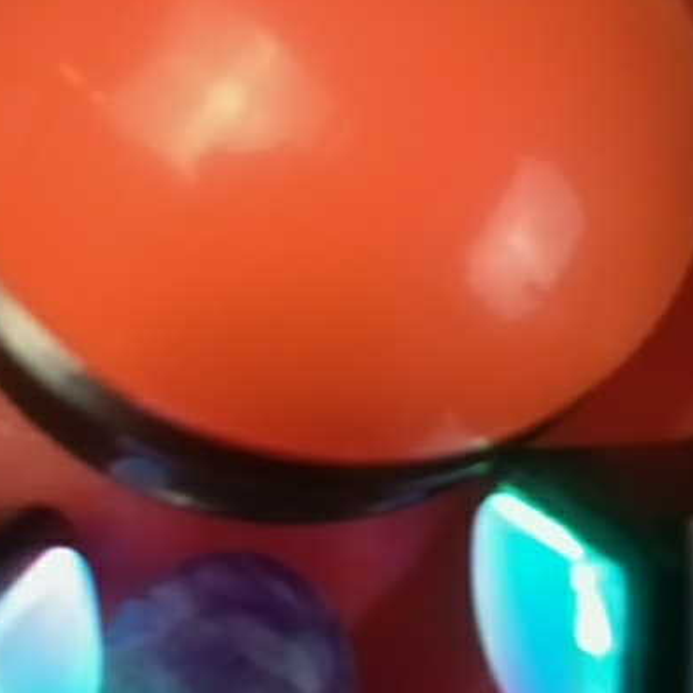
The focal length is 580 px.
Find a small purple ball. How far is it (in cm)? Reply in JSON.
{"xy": [230, 653], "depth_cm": 5.4}
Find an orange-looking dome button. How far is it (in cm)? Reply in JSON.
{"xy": [296, 174], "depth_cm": 4.3}
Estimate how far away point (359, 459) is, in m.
0.04
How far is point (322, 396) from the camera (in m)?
0.04
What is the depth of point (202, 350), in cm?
4.2
